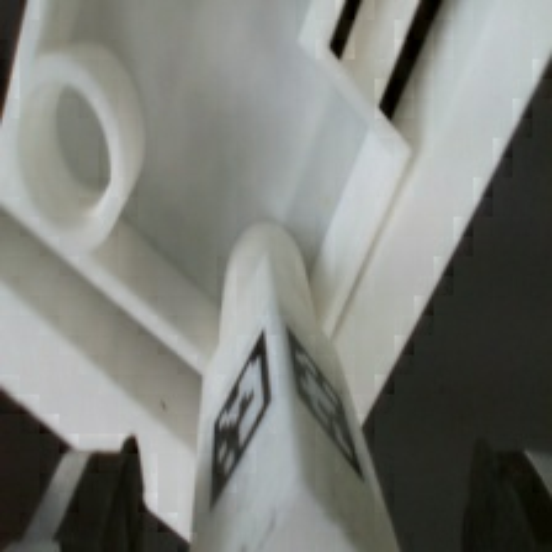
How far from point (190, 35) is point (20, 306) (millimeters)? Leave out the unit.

72

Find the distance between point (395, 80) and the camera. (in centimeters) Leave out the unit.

14.1

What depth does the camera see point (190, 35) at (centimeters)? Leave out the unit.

13.2

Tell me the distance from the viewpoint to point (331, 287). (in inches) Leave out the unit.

5.3

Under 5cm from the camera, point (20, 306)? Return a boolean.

false

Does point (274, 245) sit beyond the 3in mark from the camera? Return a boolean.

true

